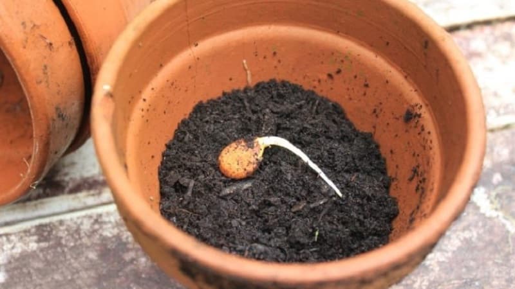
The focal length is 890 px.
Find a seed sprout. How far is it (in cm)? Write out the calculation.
Location: (253, 155)
Endpoints: (219, 154), (335, 185)
Size in the image = sqrt((335 - 219)^2 + (185 - 154)^2) = 120 px
Actual size ≈ 4.5 cm
Depth = focal length * actual size / size in the image = 890 * 4.5 / 120 = 33.4 cm
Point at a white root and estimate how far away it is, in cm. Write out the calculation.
Location: (299, 153)
Endpoints: (259, 137), (342, 196)
Size in the image = sqrt((342 - 259)^2 + (196 - 137)^2) = 102 px
Actual size ≈ 3.8 cm
Depth = focal length * actual size / size in the image = 890 * 3.8 / 102 = 33.2 cm
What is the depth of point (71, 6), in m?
0.340
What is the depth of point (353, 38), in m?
0.347
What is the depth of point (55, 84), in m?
0.337
